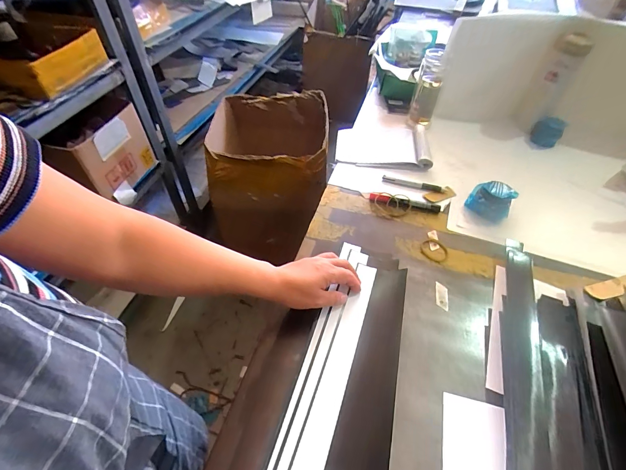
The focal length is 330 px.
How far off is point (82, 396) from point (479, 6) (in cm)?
196.5

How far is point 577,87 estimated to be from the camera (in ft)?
2.362

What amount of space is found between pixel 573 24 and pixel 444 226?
0.481m

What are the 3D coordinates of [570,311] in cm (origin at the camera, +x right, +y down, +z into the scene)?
(37.7, 11.2, 48.8)

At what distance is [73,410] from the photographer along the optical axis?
0.624 feet

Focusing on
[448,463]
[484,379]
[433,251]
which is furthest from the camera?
[433,251]

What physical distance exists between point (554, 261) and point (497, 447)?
0.337 metres

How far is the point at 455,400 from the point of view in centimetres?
43.1

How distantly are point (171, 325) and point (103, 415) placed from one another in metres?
1.144

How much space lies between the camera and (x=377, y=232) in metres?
0.621

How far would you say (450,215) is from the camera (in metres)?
0.650

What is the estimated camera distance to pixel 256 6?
1.657 m

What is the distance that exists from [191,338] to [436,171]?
3.415 feet

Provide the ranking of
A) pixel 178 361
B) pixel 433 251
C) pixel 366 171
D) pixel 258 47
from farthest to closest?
pixel 258 47
pixel 178 361
pixel 366 171
pixel 433 251

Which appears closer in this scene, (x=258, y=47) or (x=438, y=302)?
(x=438, y=302)

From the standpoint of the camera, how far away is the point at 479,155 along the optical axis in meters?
0.791

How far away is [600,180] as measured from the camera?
70.7 cm

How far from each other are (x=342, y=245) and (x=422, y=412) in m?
0.286

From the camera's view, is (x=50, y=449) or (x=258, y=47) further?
(x=258, y=47)

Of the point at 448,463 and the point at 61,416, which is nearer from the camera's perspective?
the point at 61,416

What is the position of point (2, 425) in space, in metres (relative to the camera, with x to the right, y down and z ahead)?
(-0.154, 0.094, 0.165)

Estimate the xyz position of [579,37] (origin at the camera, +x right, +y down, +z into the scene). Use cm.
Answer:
(52.2, -38.7, 65.2)

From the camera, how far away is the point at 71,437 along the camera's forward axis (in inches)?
7.39
